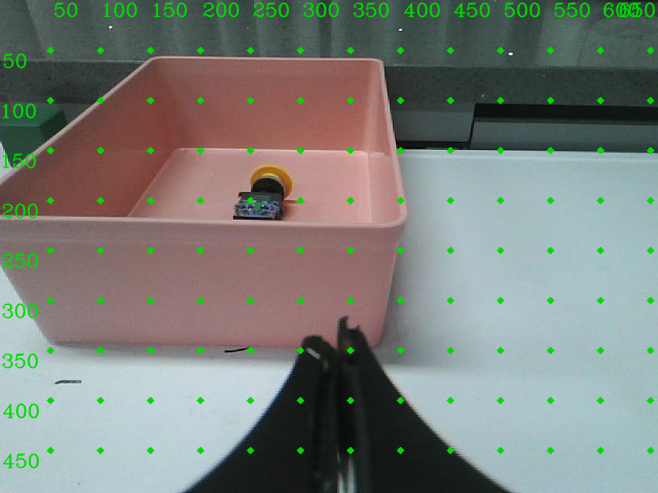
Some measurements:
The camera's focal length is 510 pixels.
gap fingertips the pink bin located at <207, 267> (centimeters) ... 18
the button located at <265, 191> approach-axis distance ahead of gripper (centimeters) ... 32
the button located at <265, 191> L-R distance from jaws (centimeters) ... left by 6
